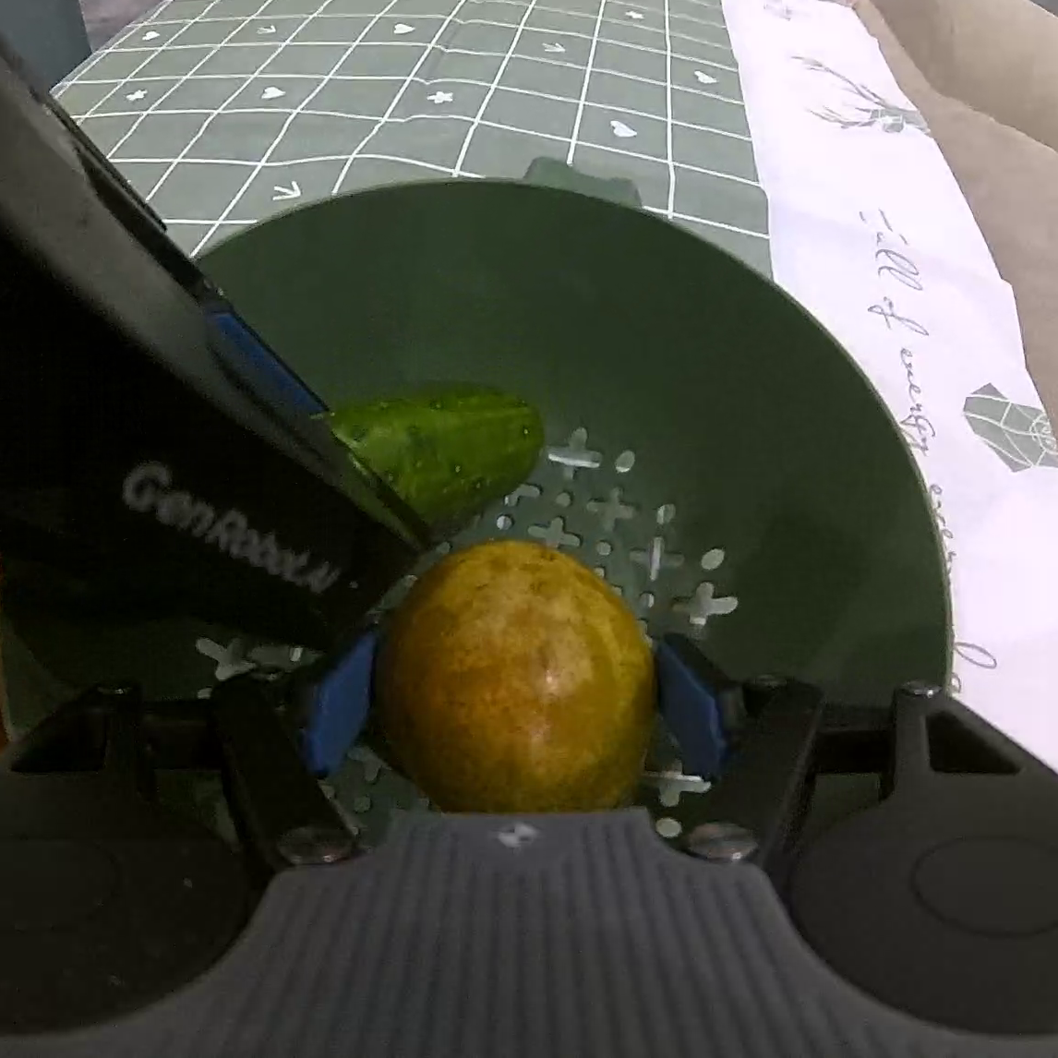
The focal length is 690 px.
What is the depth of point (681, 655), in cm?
11.9
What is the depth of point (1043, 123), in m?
0.464
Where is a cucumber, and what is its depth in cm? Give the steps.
Position in the image: (450, 451)
Endpoints: (426, 390), (454, 521)
Size in pixels = sqrt((454 - 426)^2 + (521 - 390)^2) = 134 px
Physical size: about 3.3 cm
Depth = focal length * physical size / size in pixels = 690 * 3.3 / 134 = 17.0 cm
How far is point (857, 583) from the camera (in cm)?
14.0
